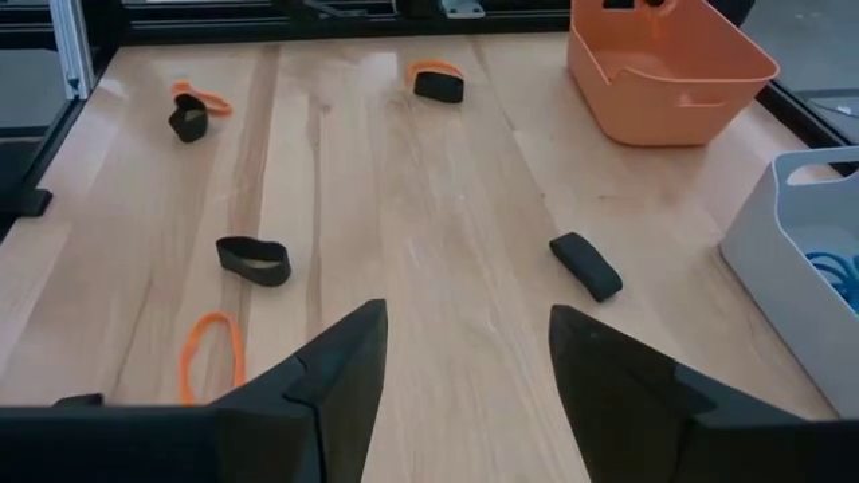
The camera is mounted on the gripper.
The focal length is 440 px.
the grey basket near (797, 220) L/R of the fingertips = right
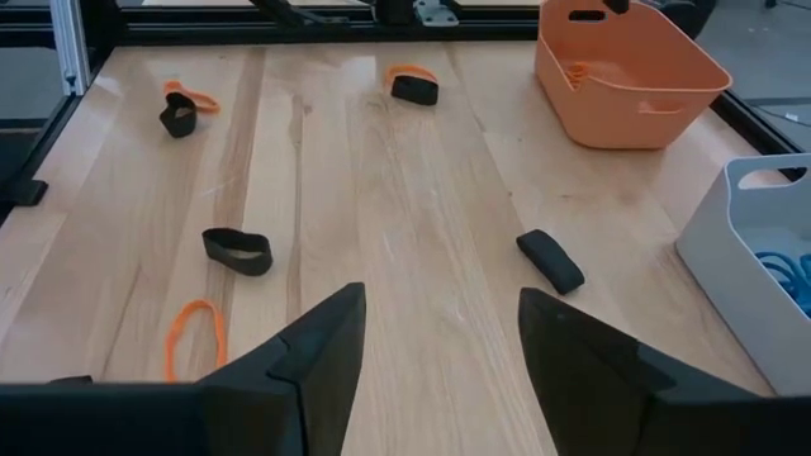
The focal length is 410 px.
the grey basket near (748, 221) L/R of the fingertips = right
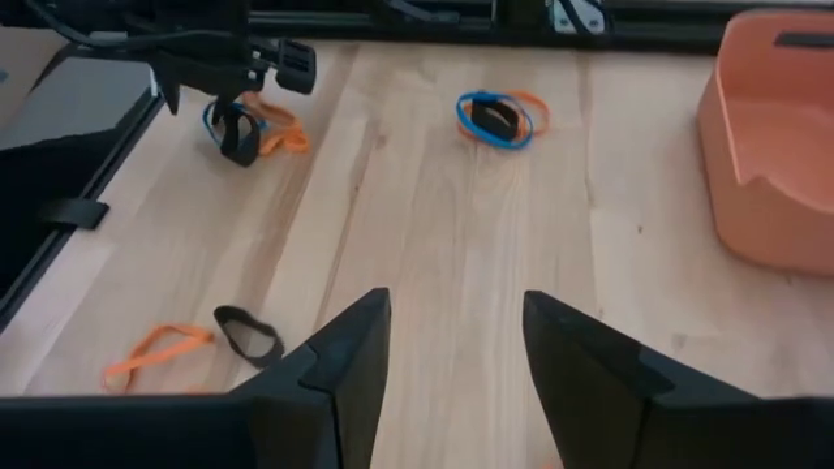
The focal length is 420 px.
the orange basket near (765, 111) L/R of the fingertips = right
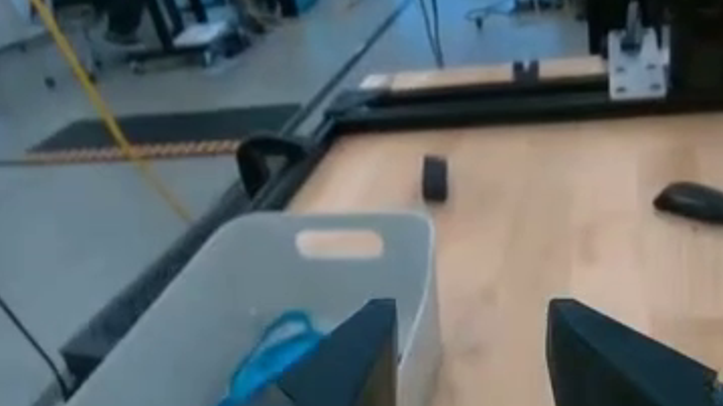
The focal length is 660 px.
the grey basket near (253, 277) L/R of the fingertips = left
